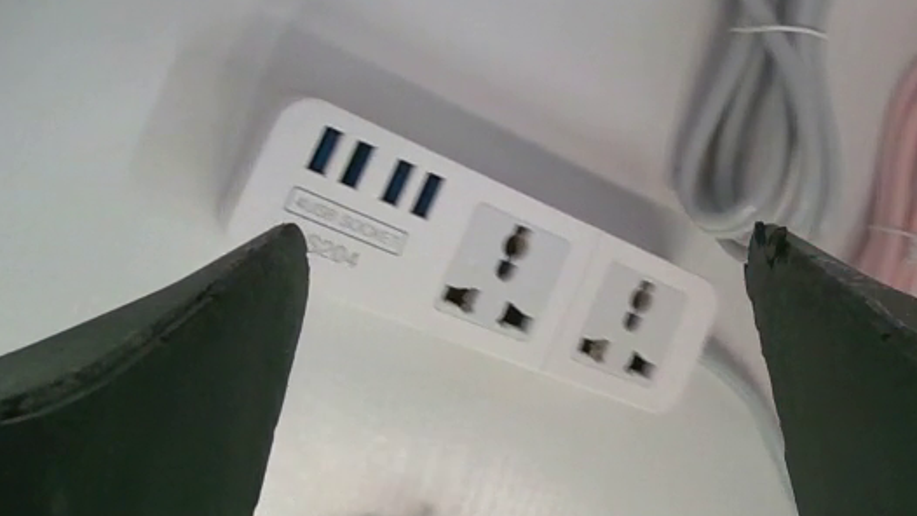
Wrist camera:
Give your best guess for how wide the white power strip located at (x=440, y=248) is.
4.8 centimeters
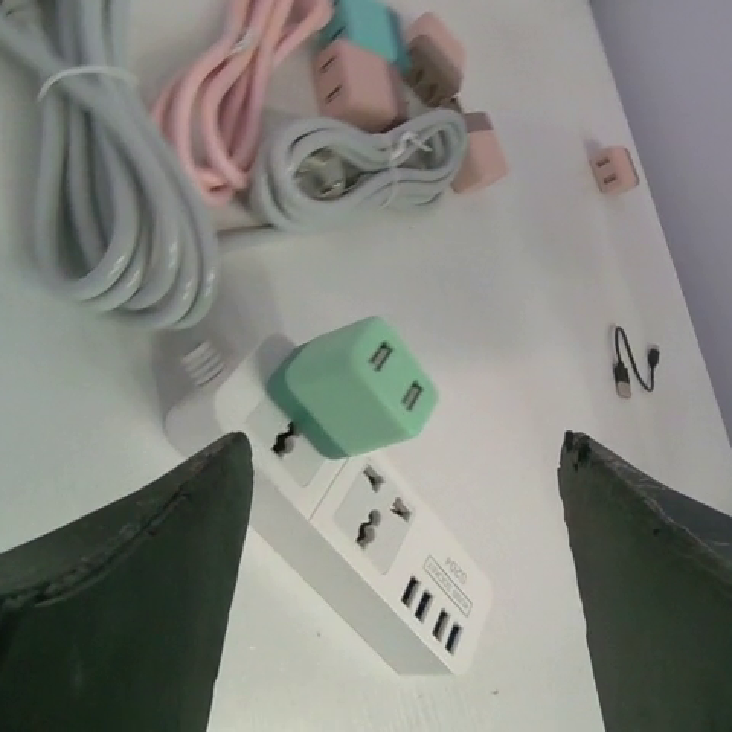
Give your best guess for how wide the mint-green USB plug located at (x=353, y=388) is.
5.0 centimeters
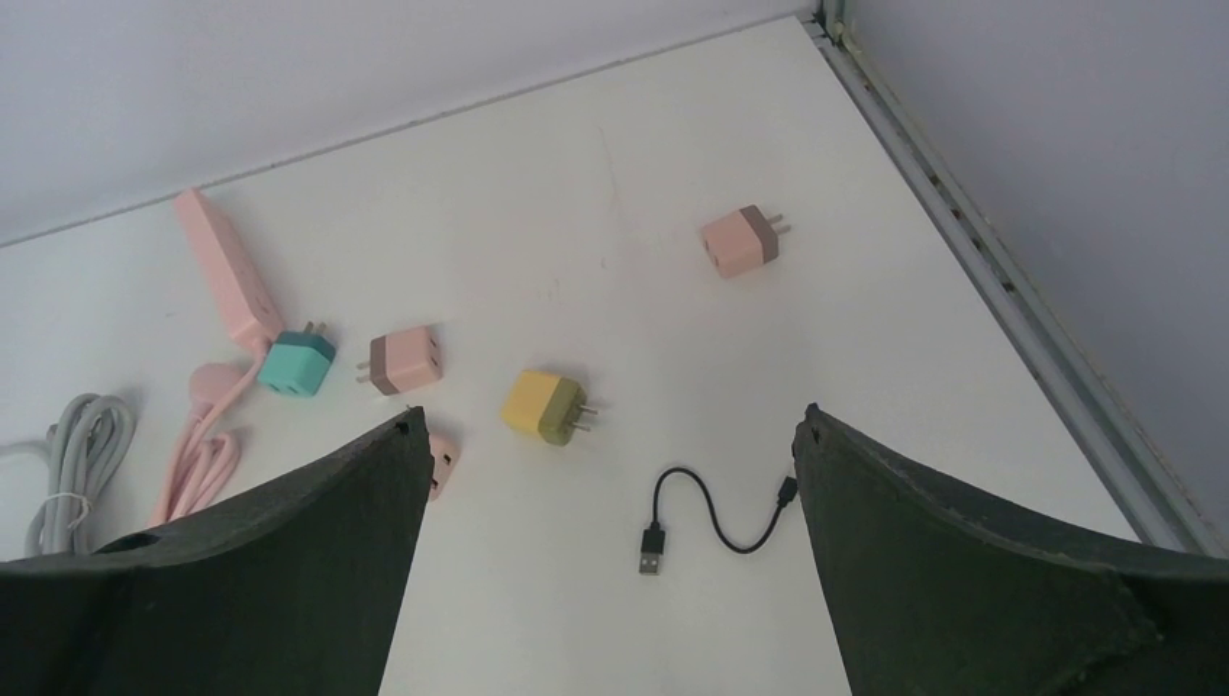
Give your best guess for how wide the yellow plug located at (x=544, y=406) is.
5.0 centimeters
